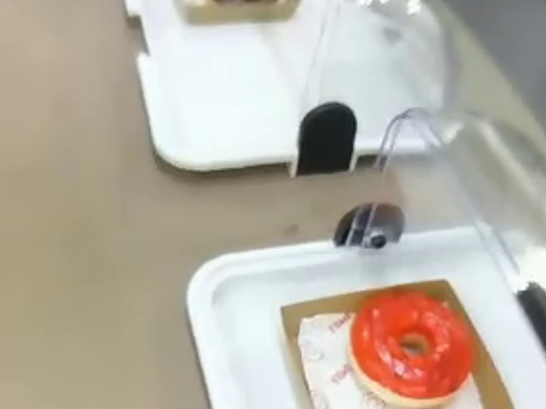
Does the red-glazed donut have a width larger than 40 mm? Return a boolean.

True

